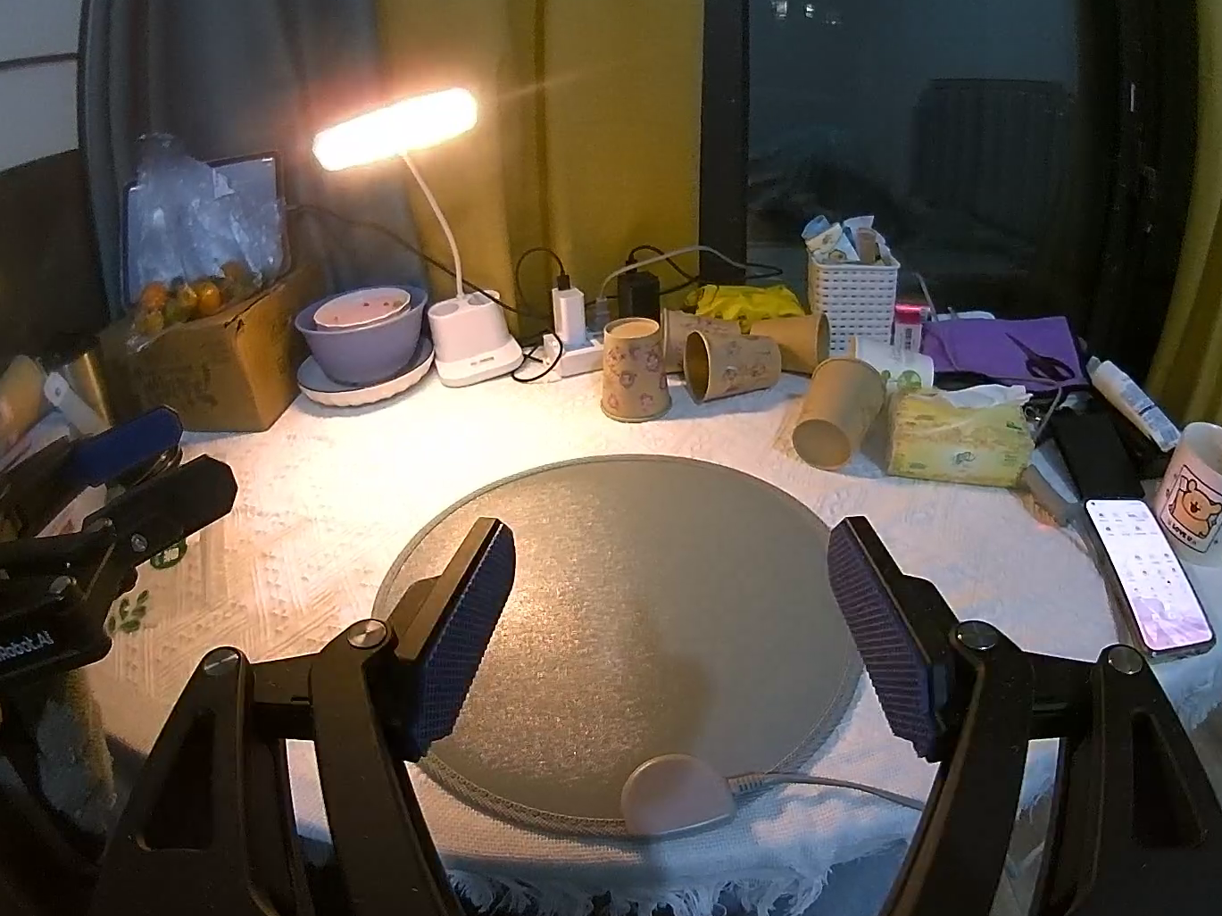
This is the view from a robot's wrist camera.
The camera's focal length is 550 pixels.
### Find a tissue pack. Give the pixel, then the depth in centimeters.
column 960, row 439, 39.2 centimetres

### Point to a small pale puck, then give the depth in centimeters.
column 677, row 795, 19.7 centimetres

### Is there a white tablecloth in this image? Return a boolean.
True

